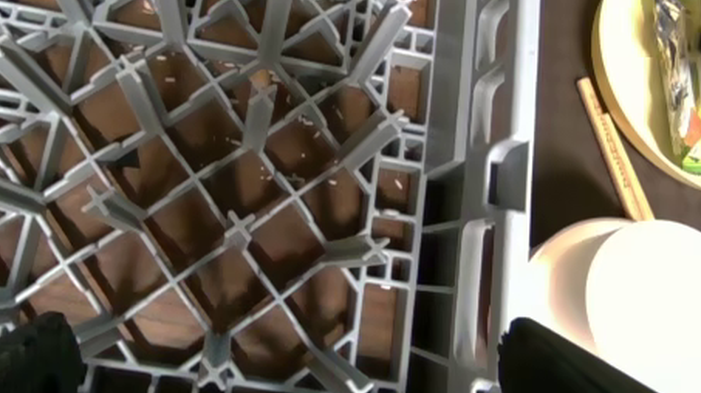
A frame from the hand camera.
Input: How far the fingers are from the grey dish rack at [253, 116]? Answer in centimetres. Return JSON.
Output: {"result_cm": 14.3}
